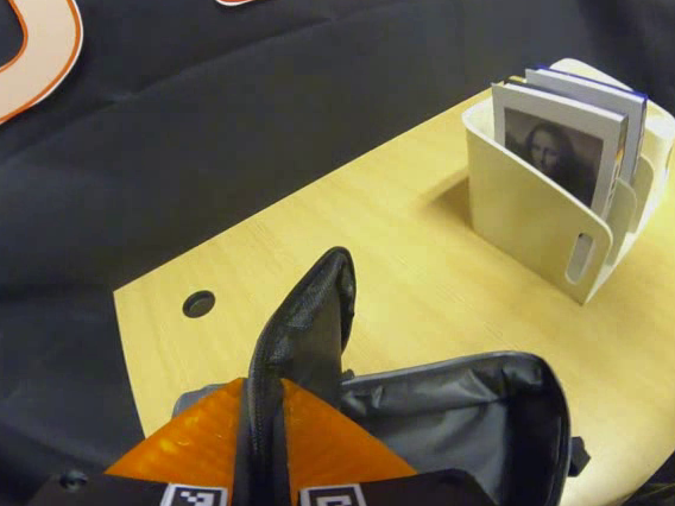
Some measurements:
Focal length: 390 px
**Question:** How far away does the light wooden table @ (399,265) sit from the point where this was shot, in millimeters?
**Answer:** Around 553mm.

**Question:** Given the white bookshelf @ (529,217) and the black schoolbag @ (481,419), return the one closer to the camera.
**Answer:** The black schoolbag.

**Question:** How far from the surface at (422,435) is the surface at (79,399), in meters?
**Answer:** Around 0.677m.

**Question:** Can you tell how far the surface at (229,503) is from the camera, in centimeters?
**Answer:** Around 6.3cm.

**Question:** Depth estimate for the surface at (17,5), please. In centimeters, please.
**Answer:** Around 23.0cm.

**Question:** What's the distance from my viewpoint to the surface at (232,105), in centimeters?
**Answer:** Around 52.8cm.

